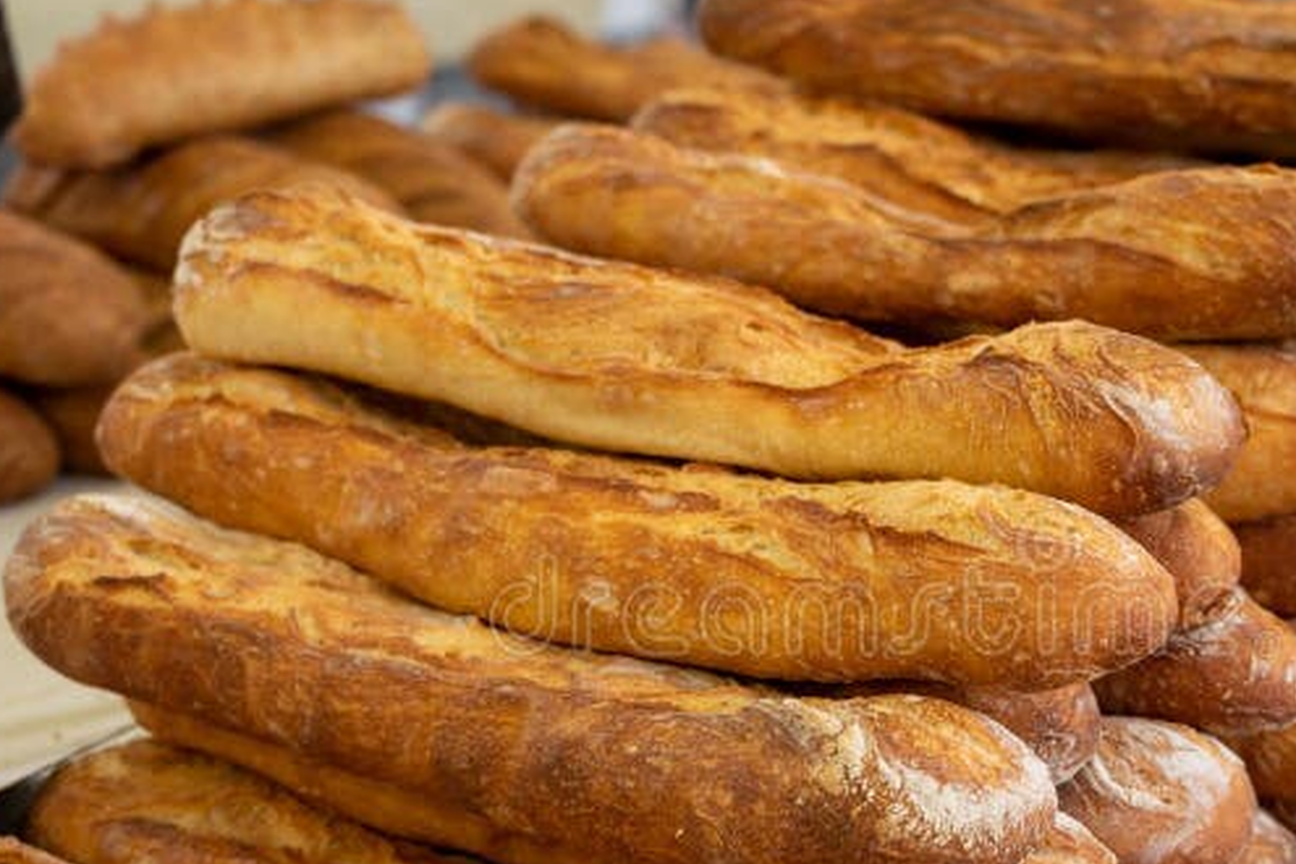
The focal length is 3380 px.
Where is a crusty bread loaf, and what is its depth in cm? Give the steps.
Position in the image: (634, 514)
Endpoints: (100, 435), (1161, 632)
Apparent size = √((1161 − 100)² + (632 − 435)²) = 1079 px
Real size ≈ 42.1 cm
Distance = focal length × real size / apparent size = 3380 × 42.1 / 1079 = 131.9 cm
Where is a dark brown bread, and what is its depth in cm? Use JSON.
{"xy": [1176, 51], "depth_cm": 163.3}
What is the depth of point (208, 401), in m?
1.452
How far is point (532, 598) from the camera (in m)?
1.333
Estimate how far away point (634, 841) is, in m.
1.257
